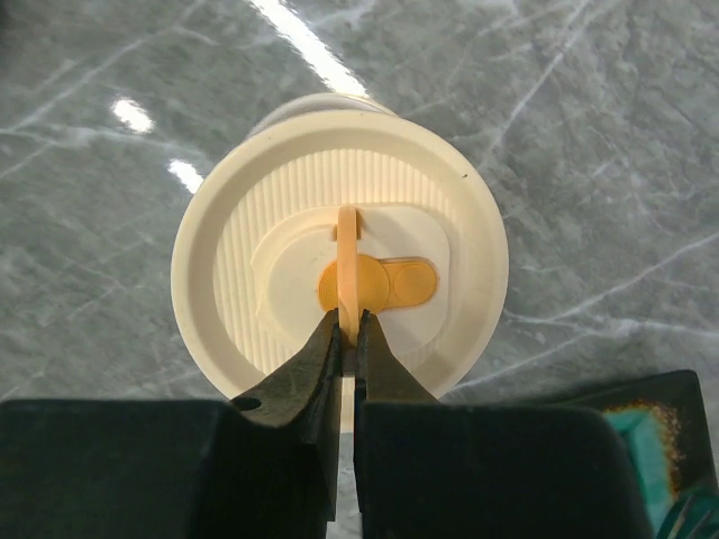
the cream ribbed lid at column 337, row 270 depth: 14.0 cm
the spot at pixel column 631, row 297 depth estimate: 29.0 cm
foreground pick, the spot at pixel column 214, row 258 vs the spot at pixel column 674, row 102: the spot at pixel column 214, row 258
the spot at pixel column 87, row 39 z-depth: 27.7 cm
the spot at pixel column 624, row 373 distance to camera: 30.1 cm
point-to-point distance the cream ribbed lid at column 337, row 270–the spot at pixel column 624, row 373: 25.7 cm
the spot at pixel column 71, row 182 range from camera: 29.7 cm
the spot at pixel column 317, row 425 depth from viewpoint: 6.8 cm
